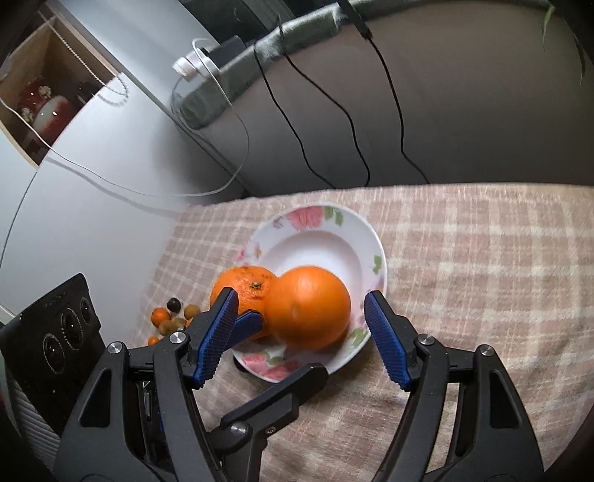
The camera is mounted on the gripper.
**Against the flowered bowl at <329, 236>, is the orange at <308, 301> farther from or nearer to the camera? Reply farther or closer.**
Closer.

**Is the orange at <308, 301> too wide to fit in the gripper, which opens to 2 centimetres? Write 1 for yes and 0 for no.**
1

